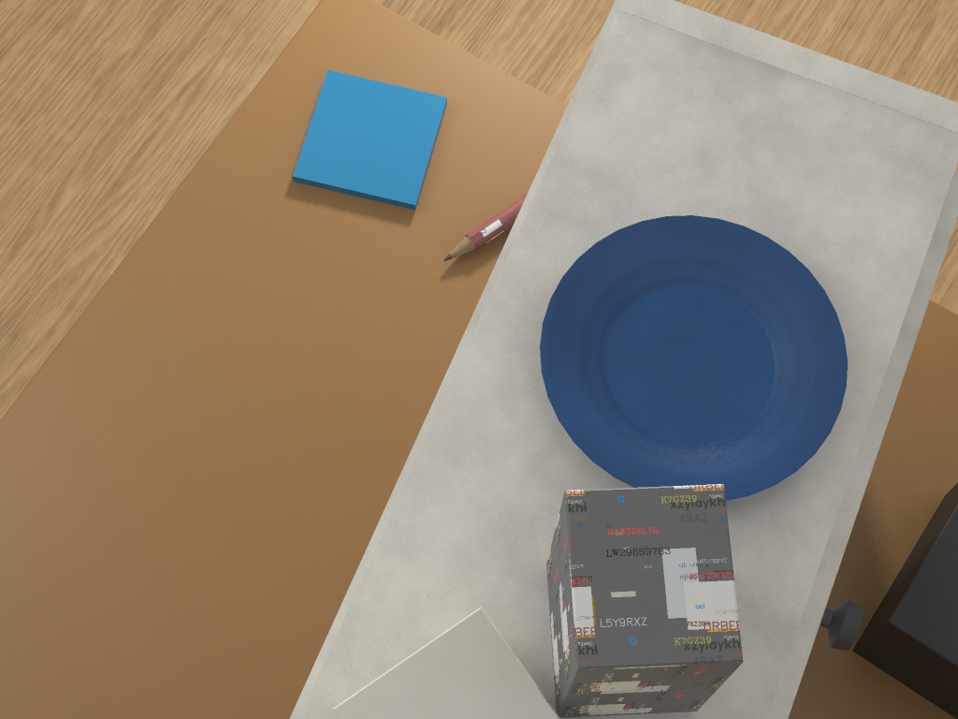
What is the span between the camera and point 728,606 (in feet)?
2.066

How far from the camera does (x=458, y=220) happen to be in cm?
121.2

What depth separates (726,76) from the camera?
86.0 centimetres

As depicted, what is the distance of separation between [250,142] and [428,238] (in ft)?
0.526

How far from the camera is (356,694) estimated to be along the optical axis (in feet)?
2.292

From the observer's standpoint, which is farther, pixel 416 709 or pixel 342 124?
pixel 342 124

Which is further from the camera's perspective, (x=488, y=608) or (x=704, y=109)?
(x=704, y=109)

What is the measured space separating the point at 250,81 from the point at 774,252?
1.375 meters

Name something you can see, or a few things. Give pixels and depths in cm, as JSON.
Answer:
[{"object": "box", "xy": [642, 600], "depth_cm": 63.0}]

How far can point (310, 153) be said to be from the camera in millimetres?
1220

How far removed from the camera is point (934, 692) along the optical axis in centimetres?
106.6

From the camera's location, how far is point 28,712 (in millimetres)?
1071

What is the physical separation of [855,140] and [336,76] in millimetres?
516

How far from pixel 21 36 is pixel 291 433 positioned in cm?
114.9

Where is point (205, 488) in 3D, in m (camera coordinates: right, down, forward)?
(-0.194, 0.091, 1.131)

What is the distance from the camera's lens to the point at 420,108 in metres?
1.237

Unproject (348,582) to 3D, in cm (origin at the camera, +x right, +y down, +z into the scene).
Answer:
(-9.1, 15.5, 110.9)
